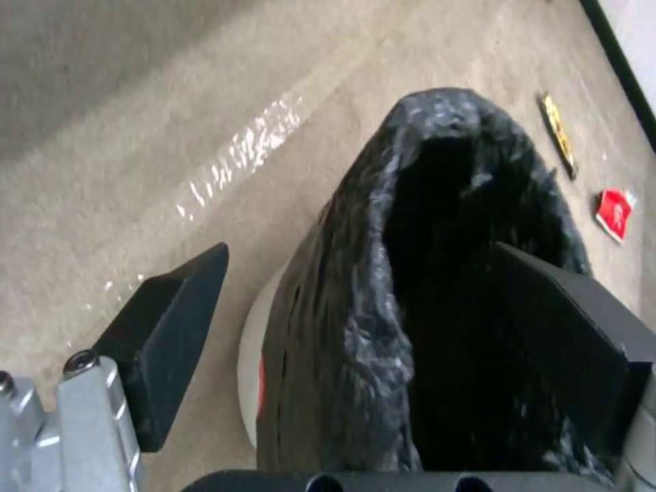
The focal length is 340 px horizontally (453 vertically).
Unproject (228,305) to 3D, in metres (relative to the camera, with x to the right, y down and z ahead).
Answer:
(-0.118, 0.049, 0.384)

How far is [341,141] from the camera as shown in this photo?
528 mm

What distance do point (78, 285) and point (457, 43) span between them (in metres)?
0.812

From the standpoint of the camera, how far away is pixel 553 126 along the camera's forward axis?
3.080 ft

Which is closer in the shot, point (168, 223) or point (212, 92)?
point (168, 223)

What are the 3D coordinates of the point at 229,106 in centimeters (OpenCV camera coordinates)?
(-13.3, -14.0, 43.8)

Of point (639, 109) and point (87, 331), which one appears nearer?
point (87, 331)

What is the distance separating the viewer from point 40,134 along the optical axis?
323 millimetres

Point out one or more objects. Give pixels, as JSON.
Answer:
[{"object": "trash bin", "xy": [342, 328]}]

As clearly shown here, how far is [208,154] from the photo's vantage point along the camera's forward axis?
40.9cm

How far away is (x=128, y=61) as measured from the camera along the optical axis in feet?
1.253

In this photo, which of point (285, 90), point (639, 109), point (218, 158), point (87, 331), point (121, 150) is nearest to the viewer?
point (87, 331)

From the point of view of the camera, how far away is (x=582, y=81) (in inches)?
47.12

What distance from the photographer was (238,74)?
1.494 ft

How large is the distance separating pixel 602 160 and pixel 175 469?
140.5cm

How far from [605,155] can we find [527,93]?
0.476 m

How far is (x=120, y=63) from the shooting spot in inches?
14.82

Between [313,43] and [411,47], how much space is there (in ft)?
0.802
